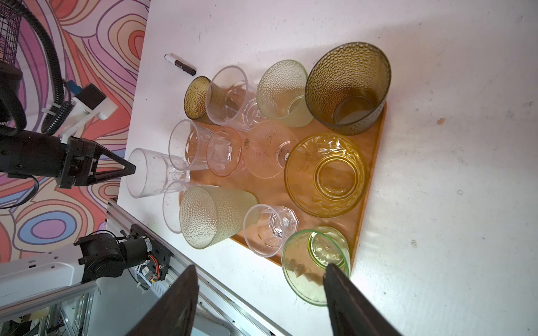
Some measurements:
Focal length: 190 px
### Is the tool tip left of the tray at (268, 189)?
Yes

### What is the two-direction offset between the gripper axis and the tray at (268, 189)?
Right 2.1 centimeters, down 9.3 centimeters

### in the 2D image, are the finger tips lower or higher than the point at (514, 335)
Higher

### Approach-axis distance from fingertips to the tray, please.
21.6 centimeters

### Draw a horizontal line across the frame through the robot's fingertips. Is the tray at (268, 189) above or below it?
Above

